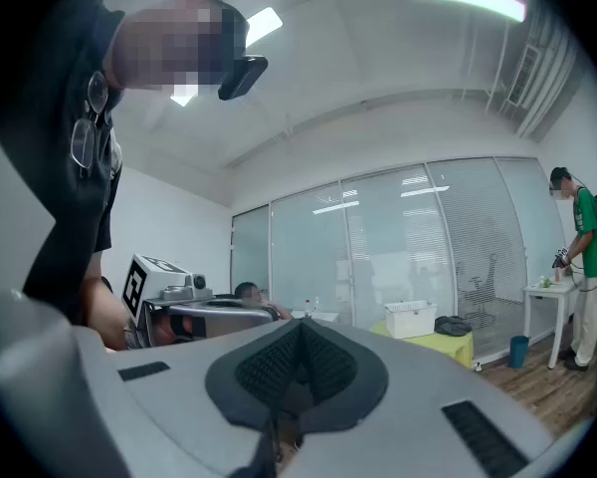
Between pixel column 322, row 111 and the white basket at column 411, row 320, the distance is 2.54 metres.
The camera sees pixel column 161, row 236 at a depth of 1.66 metres.
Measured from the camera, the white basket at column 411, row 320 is 0.78 metres away.
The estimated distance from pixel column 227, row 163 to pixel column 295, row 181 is 1.50 metres.
